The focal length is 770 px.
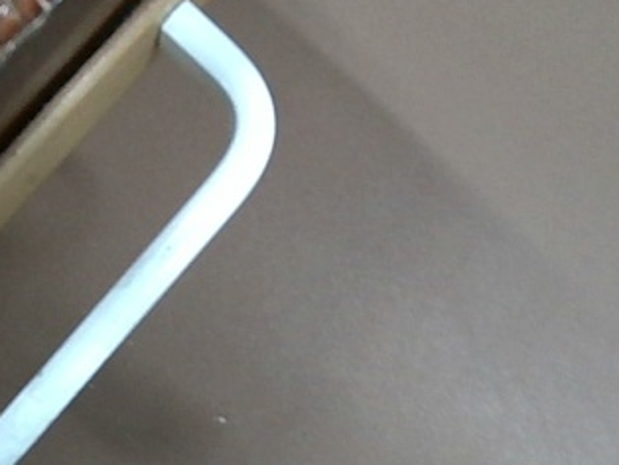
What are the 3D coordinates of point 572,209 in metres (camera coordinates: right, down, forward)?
(0.106, -0.009, 0.313)

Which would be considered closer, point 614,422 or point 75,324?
point 75,324

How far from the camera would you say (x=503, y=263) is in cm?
30.6

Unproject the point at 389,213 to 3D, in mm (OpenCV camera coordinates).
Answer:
(31, -7, 299)

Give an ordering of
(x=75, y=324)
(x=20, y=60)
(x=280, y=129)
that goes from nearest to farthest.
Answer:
(x=20, y=60) → (x=75, y=324) → (x=280, y=129)

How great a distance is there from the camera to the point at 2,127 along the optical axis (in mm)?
103

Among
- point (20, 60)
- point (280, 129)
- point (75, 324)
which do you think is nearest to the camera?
point (20, 60)

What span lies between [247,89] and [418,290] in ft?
0.62

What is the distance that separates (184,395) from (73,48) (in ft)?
0.63

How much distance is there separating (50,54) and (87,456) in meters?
0.20

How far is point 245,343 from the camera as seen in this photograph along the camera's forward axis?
0.930ft

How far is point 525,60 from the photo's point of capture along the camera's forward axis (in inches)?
12.39

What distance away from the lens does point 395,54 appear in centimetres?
30.5

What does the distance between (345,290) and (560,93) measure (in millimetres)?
120

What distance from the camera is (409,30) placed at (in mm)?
307

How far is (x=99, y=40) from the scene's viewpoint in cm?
11.1

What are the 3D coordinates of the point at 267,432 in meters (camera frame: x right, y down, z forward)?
(-0.016, 0.075, 0.282)

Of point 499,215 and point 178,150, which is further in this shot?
point 499,215

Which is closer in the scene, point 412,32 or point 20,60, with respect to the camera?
point 20,60

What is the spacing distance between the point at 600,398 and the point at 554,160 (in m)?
0.10

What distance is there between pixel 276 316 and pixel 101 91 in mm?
179

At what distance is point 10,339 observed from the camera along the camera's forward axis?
0.27 meters

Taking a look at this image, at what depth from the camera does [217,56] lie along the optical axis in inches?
4.74
